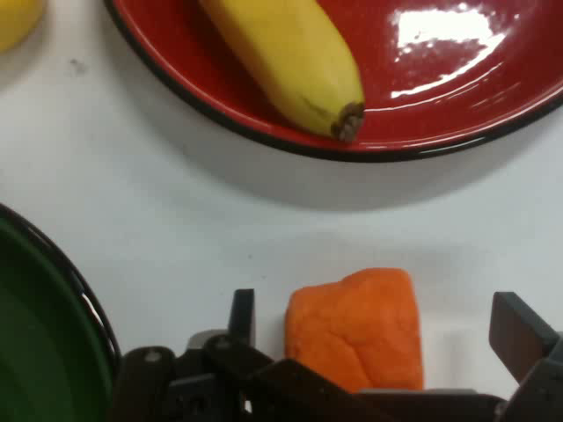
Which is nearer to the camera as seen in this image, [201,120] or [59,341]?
[59,341]

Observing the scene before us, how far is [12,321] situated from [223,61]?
0.479ft

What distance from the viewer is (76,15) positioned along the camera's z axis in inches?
10.33

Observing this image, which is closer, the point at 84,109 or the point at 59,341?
the point at 59,341

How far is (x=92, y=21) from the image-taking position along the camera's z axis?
0.261m

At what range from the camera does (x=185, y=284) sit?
23.8 centimetres

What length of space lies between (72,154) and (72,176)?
1.1cm

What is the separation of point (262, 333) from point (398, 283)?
0.073 metres

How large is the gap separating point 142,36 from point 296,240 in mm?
109

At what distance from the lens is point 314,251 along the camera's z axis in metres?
0.237

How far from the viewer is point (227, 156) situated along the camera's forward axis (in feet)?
0.808

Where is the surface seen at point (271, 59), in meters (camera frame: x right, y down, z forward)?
(-0.004, -0.059, 0.207)

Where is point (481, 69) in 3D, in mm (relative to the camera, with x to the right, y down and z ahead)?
(88, -62, 238)

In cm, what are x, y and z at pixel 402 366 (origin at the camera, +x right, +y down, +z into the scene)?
(3.9, 5.0, 17.3)

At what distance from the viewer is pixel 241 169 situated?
0.245 m

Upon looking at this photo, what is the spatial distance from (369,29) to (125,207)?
0.139 m

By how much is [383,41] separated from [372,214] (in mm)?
80

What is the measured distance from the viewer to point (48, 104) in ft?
0.839

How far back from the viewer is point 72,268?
213mm

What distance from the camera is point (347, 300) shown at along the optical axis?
0.182m
